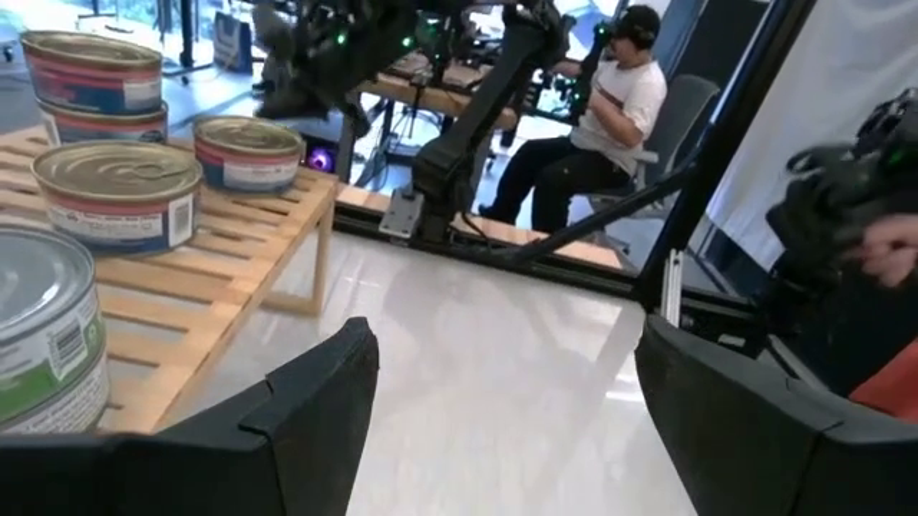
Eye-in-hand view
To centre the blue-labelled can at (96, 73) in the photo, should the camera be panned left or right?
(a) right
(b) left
b
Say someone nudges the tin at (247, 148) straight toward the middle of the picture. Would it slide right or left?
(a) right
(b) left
a
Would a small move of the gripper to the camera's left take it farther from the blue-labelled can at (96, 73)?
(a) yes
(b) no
b
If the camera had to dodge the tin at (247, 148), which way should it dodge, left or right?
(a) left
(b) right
b
